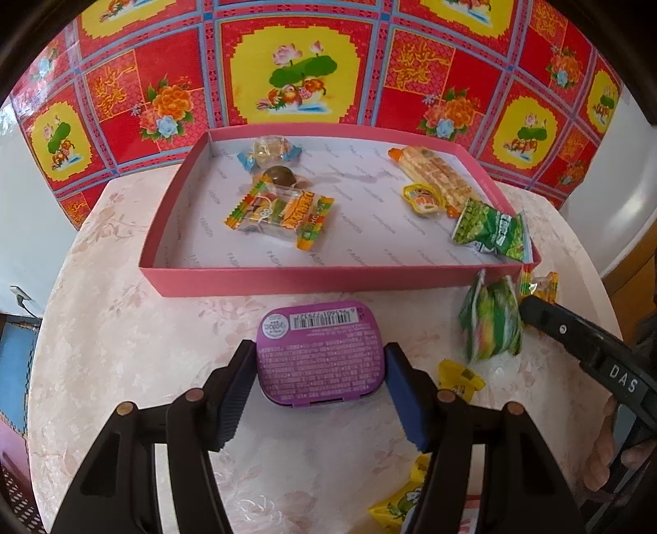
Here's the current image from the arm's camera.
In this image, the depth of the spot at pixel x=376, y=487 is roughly 92 mm.
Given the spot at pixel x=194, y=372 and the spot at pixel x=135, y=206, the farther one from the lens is the spot at pixel x=135, y=206.
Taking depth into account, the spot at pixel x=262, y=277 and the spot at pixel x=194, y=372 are 65 mm apart.
